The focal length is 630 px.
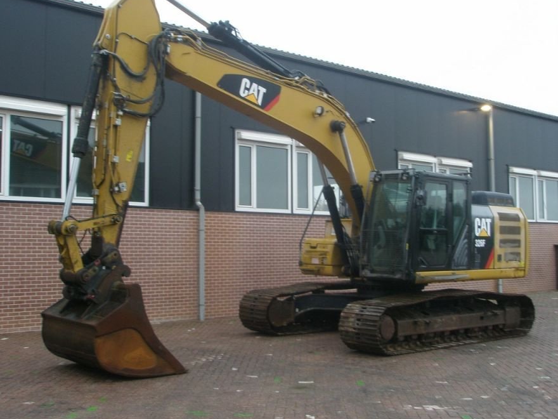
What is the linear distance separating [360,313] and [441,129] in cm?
1067

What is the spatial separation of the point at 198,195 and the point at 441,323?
5611 mm

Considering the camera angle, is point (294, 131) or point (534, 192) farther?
point (534, 192)

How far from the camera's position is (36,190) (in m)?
11.4

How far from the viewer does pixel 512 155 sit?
67.8 ft

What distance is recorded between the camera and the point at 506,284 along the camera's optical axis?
1941 centimetres

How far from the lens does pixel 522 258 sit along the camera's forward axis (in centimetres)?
1177

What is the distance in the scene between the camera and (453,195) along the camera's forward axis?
10423 millimetres

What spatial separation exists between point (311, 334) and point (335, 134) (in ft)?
11.9

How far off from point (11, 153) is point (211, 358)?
17.7ft

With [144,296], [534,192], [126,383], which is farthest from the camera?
[534,192]

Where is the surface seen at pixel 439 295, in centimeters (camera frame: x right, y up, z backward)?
(262, -140, -1039)

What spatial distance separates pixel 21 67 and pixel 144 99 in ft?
15.7

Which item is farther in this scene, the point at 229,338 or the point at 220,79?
the point at 229,338

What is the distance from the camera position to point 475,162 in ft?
63.9

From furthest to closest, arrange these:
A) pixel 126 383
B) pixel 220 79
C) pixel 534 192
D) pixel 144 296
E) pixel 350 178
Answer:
pixel 534 192 > pixel 144 296 > pixel 350 178 > pixel 220 79 > pixel 126 383

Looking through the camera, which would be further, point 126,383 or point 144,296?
point 144,296

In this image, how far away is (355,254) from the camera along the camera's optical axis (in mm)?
10818

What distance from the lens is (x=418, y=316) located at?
32.6ft

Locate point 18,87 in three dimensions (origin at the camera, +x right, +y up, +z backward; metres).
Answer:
(-4.69, 2.20, -11.25)

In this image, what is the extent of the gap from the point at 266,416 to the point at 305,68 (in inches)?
421

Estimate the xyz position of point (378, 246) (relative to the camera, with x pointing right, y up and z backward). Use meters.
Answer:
(1.58, -0.59, -10.13)

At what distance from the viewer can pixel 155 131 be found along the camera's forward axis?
12.8 metres
